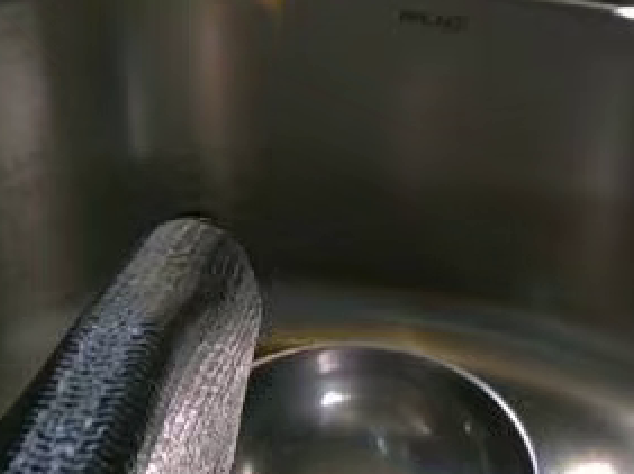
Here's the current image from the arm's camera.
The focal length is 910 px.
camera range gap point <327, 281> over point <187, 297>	16 inches
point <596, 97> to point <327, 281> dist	7 inches
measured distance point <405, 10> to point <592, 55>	4 inches
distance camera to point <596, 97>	16 inches
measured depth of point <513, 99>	17 inches
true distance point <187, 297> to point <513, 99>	15 inches
